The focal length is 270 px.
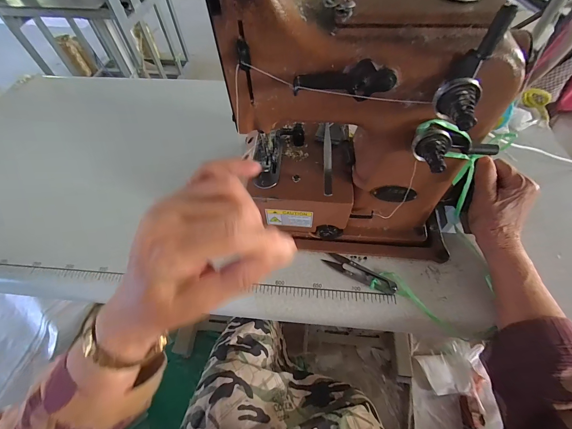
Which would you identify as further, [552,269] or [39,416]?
[552,269]

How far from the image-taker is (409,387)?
0.885 m

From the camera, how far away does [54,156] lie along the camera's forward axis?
0.848 meters

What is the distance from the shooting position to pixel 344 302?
354 mm

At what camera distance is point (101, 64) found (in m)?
2.000

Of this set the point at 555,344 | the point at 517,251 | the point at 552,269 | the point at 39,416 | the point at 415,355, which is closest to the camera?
the point at 39,416

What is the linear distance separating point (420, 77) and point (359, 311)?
10.74 inches

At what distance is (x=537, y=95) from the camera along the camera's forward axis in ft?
1.751

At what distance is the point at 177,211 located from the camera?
0.490ft

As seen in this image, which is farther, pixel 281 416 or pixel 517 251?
pixel 281 416

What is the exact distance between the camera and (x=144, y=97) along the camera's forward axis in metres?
0.989

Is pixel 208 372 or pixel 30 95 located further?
pixel 30 95

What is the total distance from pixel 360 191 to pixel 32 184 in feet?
3.160

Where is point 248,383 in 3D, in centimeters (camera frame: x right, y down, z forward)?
(-7.1, 32.7, 52.4)

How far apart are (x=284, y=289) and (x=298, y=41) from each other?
0.285 m

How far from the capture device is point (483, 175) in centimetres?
33.2

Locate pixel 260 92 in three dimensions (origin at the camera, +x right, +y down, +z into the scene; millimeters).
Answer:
(-23, -111, 243)

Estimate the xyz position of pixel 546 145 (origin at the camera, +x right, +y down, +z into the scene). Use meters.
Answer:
(0.500, -0.133, 0.513)

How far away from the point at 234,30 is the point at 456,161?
0.245 m

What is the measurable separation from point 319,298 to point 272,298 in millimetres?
63

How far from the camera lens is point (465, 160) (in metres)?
0.275

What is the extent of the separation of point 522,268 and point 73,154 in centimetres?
116.8

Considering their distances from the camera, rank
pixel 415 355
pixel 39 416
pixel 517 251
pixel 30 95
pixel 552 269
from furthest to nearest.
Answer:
pixel 415 355, pixel 30 95, pixel 552 269, pixel 517 251, pixel 39 416
